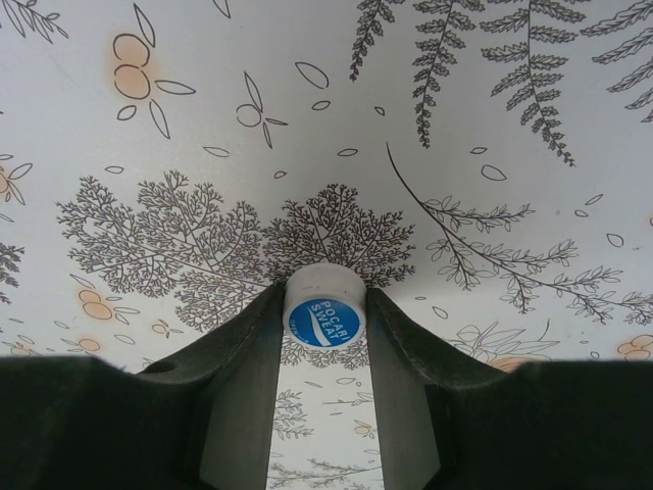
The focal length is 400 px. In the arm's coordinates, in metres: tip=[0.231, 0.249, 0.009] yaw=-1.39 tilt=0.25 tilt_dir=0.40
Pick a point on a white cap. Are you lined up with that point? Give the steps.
White cap: pixel (324, 307)
Where the gripper would land: (323, 294)
Error right in the picture ≈ 0.001 m
Error up in the picture ≈ 0.006 m, after correcting for the viewing angle (in raw pixels, the point is below the landing spot)
Picture right, in the arm's axes = (cos(yaw), sin(yaw)) = (cos(-1.39), sin(-1.39)) = (0.180, -0.984)
Picture up, in the arm's axes = (-sin(yaw), cos(yaw)) = (0.984, 0.180)
Move = error right · picture right + error up · picture up = 0.001 · (0.180, -0.984) + 0.006 · (0.984, 0.180) = (0.006, 0.000) m
Target = tip + move = (0.231, 0.249) + (0.006, 0.000) = (0.237, 0.249) m
Length of the move = √(0.006² + 0.000²) = 0.006 m
Lined up (within 0.02 m)? 0.006 < 0.02, so yes
